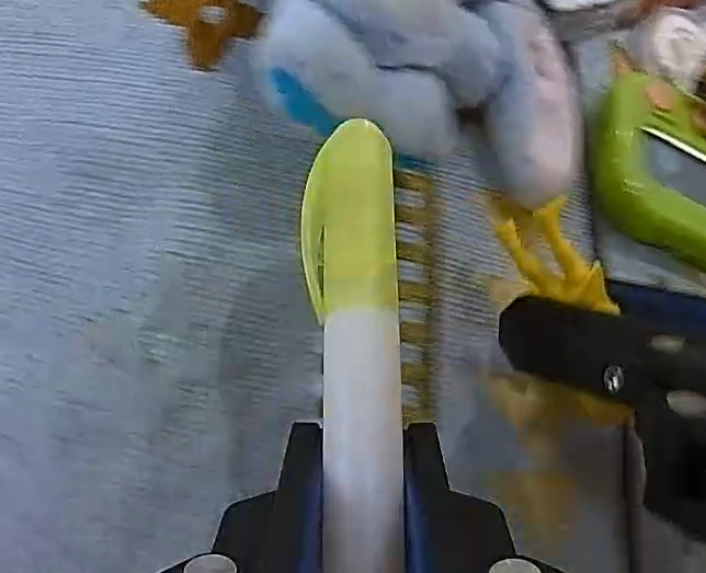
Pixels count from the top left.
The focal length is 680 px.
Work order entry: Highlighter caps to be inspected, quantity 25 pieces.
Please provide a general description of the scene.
A gripper with black jaws holds a white pen-like object with a translucent yellow-green cap above a pale, greyish-blue fabric surface. A light blue plush item lies at the top, with a yellow object beneath it and a green device to the right. Another black mechanical part extends into view from the right-hand side.
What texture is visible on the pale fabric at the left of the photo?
Fine, ribbed lines
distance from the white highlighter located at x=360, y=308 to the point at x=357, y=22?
6.9 centimeters
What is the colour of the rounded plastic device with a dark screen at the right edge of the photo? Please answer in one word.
Green
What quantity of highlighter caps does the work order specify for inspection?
The work order specifies 25 pieces.
